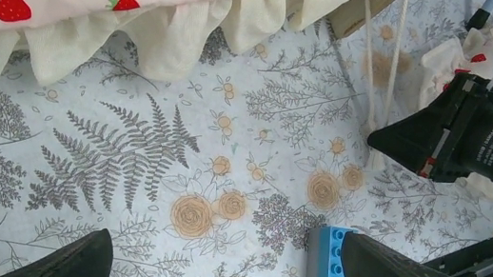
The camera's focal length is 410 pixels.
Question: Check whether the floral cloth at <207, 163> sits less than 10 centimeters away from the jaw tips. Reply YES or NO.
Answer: NO

